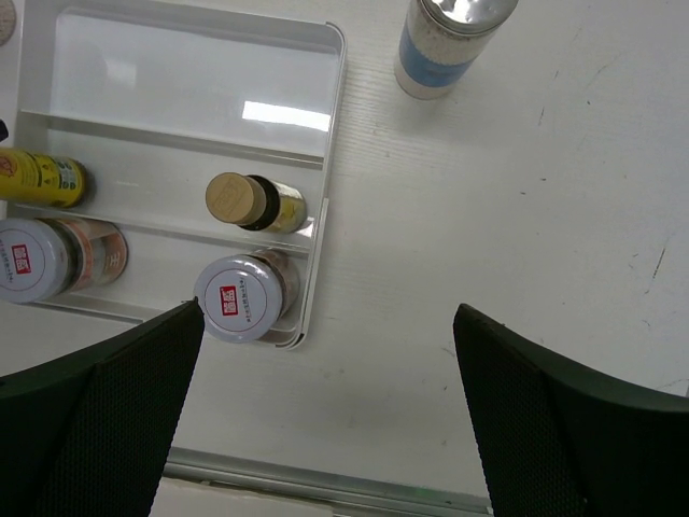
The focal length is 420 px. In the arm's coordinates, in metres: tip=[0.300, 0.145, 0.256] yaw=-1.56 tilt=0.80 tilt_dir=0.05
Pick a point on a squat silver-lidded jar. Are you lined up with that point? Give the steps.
Squat silver-lidded jar: pixel (446, 32)
Spot straight below the gripper: (349, 260)
Offset right in the image ≈ 0.061 m
Offset up in the image ≈ 0.144 m
Image right, in the arm's axes = (cos(yaw), sin(yaw)) = (cos(-1.56), sin(-1.56)) = (0.011, -1.000)
Image up, in the arm's axes = (-sin(yaw), cos(yaw)) = (1.000, 0.011)
Move = offset right × image right + offset up × image up = 0.061 × (0.011, -1.000) + 0.144 × (1.000, 0.011) = (0.145, -0.059) m
Goal = tip + move = (0.300, 0.145) + (0.145, -0.059) = (0.445, 0.086) m
Distance to move = √(0.145² + (-0.059)²) = 0.157 m
Lined up (within 0.02 m)? 0.157 ≥ 0.02, so no
